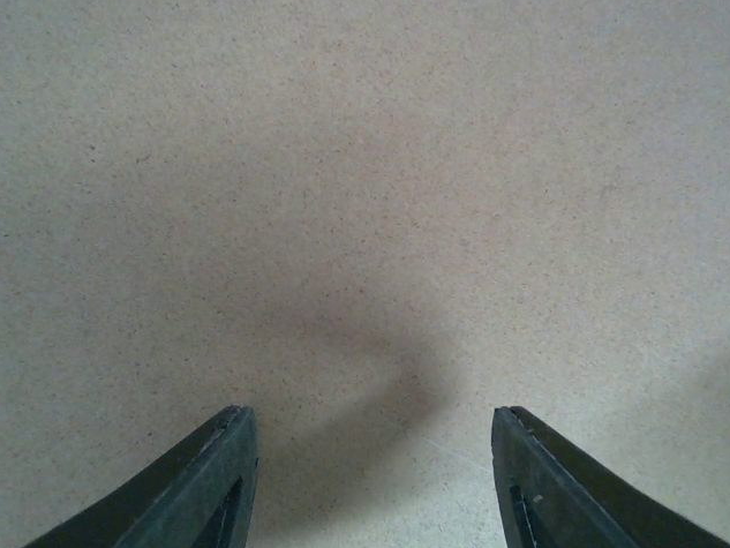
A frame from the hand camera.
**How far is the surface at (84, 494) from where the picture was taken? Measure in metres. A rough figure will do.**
It's about 0.09 m away.

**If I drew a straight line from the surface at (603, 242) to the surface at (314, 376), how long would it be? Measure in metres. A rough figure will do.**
The distance is about 0.08 m.

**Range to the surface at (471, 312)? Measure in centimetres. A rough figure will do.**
I'd say 11 cm.

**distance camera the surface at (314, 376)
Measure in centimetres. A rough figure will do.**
10 cm, roughly.

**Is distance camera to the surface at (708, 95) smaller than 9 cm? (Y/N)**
N

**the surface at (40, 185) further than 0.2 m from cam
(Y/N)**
N

